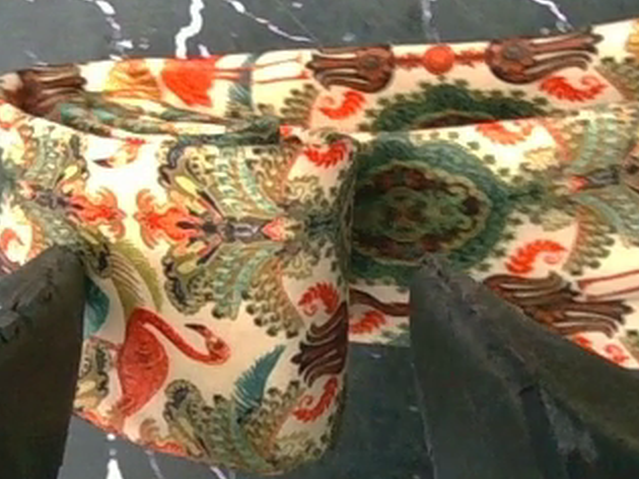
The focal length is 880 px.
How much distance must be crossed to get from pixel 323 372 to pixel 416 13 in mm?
70

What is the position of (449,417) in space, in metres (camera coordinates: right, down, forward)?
(0.018, 0.024, 0.125)

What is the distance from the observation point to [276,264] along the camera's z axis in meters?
0.130

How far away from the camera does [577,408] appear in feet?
0.277

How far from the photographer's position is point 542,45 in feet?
0.483

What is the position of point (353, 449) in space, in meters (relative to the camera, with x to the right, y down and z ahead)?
(0.007, 0.046, 0.198)

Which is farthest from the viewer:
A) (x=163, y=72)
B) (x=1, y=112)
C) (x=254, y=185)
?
(x=163, y=72)

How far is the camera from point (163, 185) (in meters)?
0.130

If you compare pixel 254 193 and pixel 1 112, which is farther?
pixel 1 112

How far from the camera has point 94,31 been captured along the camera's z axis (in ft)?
0.609

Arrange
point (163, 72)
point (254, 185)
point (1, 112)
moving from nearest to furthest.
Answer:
point (254, 185), point (1, 112), point (163, 72)

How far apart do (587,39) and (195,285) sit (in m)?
0.075

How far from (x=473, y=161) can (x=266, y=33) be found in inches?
1.97

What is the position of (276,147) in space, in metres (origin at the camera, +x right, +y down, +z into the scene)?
(-0.006, -0.014, 0.127)

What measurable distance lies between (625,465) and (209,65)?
0.408 ft

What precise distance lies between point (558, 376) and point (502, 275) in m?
0.069

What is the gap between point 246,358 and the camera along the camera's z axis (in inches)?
5.26

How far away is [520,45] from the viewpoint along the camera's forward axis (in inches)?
5.84

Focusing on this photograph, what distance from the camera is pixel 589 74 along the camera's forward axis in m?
0.147

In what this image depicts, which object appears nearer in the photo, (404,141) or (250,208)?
(250,208)

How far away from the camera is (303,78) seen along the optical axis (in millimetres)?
166

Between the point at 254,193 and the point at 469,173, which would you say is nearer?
the point at 254,193
